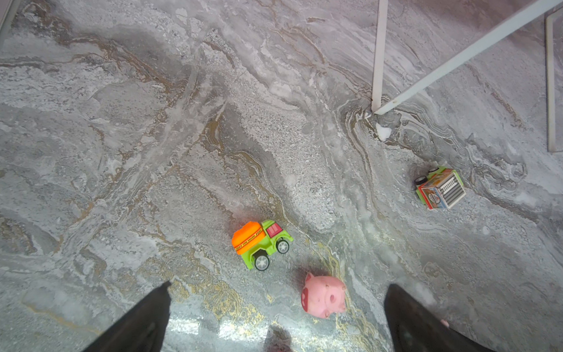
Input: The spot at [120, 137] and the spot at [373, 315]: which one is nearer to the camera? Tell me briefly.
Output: The spot at [120, 137] is closer to the camera.
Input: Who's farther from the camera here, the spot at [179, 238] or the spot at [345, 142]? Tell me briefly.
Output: The spot at [345, 142] is more distant.
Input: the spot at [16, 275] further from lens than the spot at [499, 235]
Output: no
